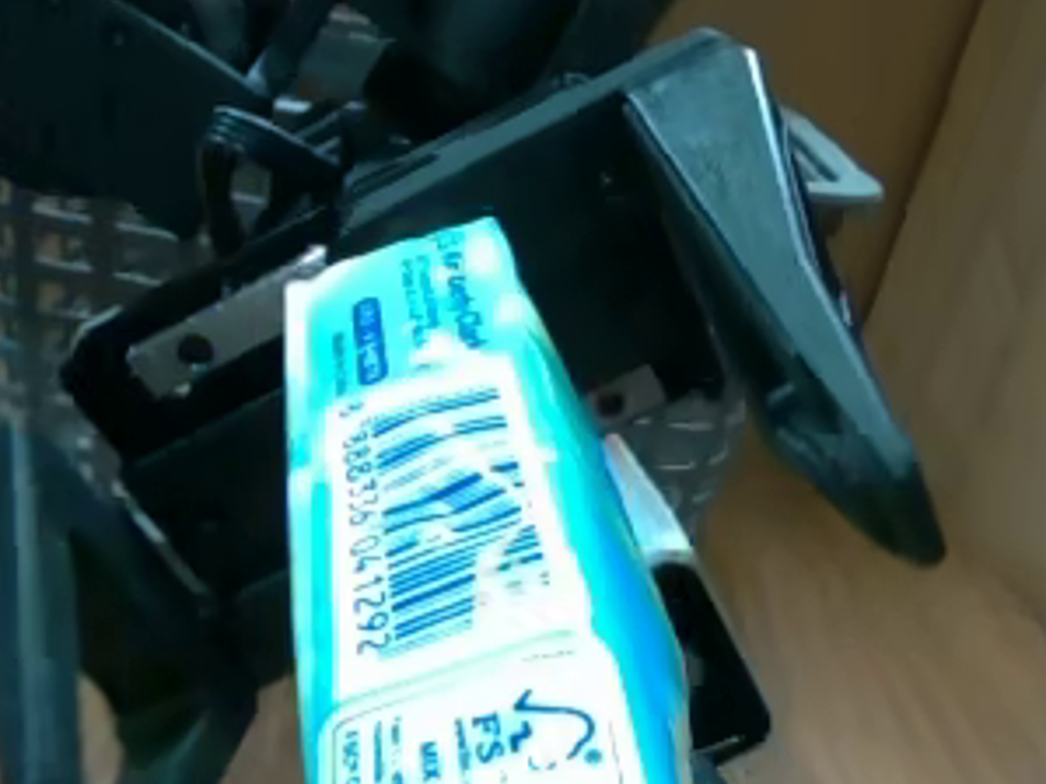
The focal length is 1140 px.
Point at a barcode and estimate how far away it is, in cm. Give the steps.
Pixel: (456, 526)
Edges: (379, 531), (530, 503)
Size in the image = sqrt((530 - 379)^2 + (531 - 503)^2) = 154 px
True size: about 1.1 cm
Depth = focal length * true size / size in the image = 1140 * 1.1 / 154 = 8.1 cm
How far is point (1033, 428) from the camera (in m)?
0.79
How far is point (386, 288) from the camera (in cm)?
10.4
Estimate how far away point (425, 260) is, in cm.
10.6
